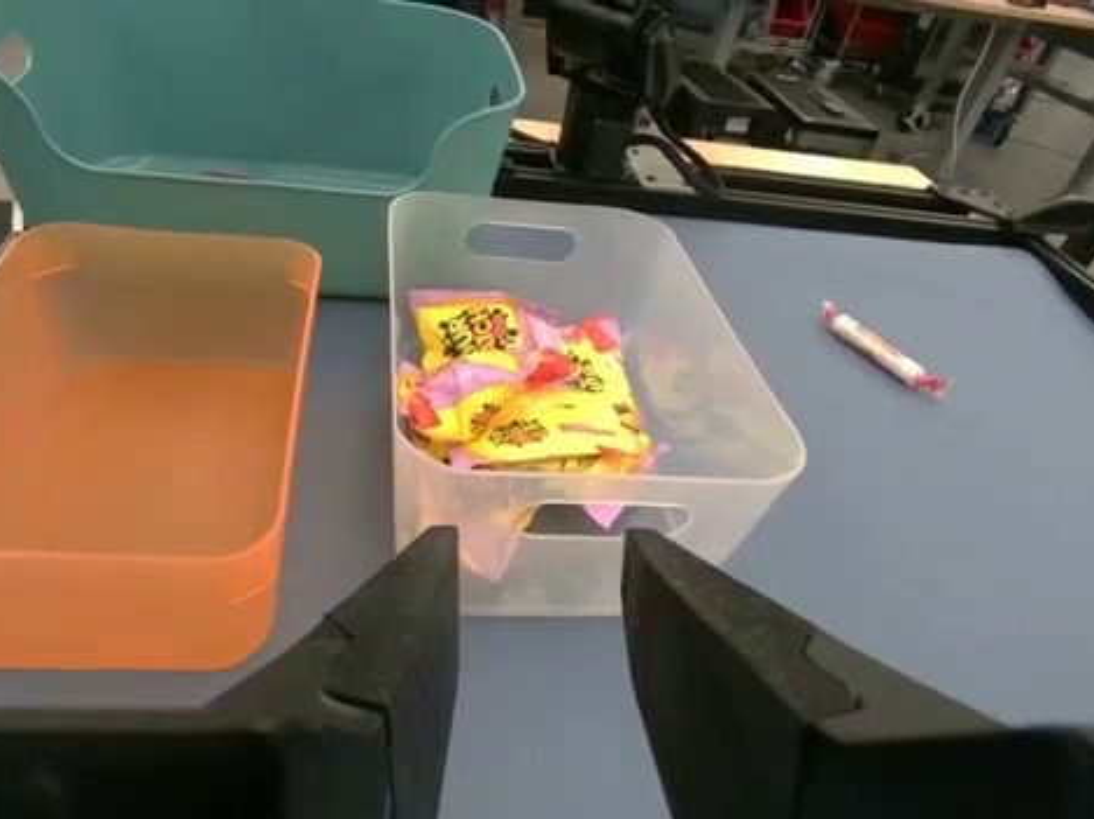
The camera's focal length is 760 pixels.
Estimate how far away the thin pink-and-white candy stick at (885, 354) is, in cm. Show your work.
True size ≈ 8.5 cm
Endpoints: (824, 315), (946, 393)
Apparent size = √((946 − 824)² + (393 − 315)²) = 145 px
Depth = focal length × true size / apparent size = 760 × 8.5 / 145 = 44.6 cm
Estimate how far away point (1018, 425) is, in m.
0.43
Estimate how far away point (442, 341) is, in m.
0.38
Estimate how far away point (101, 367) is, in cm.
35.8
